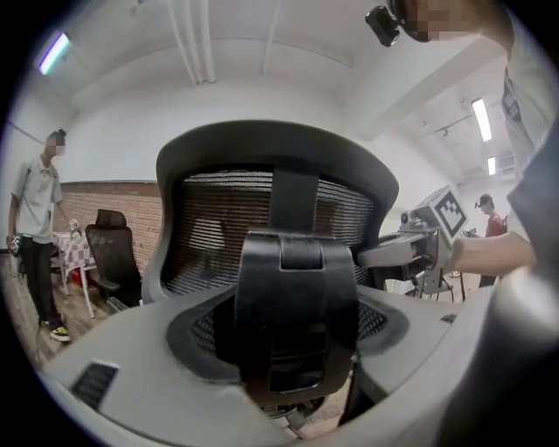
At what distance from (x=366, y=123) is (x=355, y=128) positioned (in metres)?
0.168

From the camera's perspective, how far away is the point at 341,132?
1.260 meters

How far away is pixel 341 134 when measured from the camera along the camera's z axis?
4.135 feet

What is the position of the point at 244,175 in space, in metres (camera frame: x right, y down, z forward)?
(-0.042, -0.048, 0.129)

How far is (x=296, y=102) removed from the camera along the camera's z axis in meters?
1.152

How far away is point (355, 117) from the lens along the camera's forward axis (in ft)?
3.506

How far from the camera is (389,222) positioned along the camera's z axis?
135.4 cm

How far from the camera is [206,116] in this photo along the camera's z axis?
946mm

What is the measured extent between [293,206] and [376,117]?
1361mm

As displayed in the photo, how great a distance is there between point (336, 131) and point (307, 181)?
5.198ft

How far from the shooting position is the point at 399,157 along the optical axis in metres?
1.459

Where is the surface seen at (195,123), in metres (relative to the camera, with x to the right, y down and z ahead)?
(-0.837, -0.919, 0.922)

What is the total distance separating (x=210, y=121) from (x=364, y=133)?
4.846 ft

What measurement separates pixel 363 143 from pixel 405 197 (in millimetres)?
1075

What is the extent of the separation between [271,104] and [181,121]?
914mm

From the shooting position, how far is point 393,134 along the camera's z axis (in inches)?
57.81

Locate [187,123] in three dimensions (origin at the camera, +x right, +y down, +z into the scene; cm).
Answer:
(-92.0, -92.9, 90.3)

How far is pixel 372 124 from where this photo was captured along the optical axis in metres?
0.890
